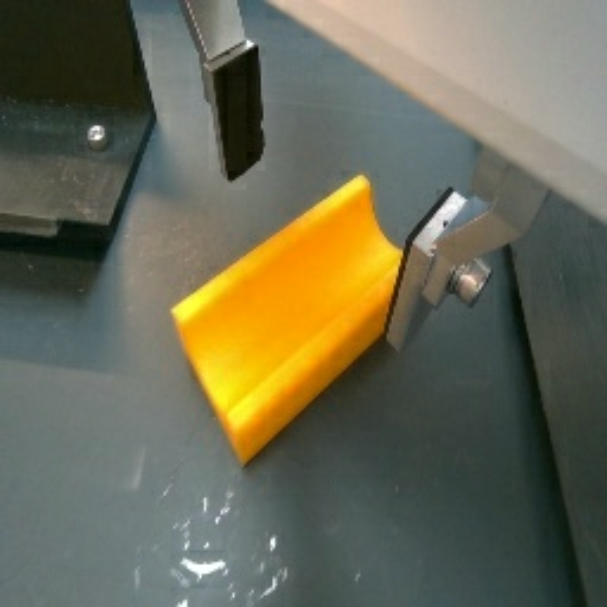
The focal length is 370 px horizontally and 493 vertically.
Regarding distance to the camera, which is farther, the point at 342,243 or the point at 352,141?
the point at 352,141

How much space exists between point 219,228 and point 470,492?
148mm

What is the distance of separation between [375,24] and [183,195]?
15.6cm

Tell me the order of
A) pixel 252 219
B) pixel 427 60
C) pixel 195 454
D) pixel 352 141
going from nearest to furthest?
pixel 427 60, pixel 195 454, pixel 252 219, pixel 352 141

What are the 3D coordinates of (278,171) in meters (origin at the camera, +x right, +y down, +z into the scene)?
(-0.011, -0.058, 0.216)

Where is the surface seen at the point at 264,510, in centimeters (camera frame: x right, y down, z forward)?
(-1.2, 5.9, 13.9)

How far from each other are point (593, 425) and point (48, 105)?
11.90 inches

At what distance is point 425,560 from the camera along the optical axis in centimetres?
13.4

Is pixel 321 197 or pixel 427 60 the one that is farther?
pixel 321 197

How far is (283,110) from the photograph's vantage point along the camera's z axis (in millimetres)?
241

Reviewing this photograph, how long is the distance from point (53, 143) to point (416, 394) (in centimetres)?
22.0

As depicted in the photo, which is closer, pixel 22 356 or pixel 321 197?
pixel 22 356

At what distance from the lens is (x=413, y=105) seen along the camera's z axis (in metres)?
0.249

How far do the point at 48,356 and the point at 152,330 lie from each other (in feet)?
0.148

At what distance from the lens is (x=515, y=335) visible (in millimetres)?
175

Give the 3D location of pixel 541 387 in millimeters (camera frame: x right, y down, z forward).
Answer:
(103, 27, 155)

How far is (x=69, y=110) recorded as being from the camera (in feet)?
0.728

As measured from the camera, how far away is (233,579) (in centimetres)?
12.9

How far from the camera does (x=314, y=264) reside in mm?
163

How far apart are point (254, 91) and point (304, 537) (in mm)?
129

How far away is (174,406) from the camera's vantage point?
155mm

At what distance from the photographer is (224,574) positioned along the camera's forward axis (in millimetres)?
130

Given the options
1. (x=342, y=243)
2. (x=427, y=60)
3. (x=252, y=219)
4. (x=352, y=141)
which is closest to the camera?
(x=427, y=60)
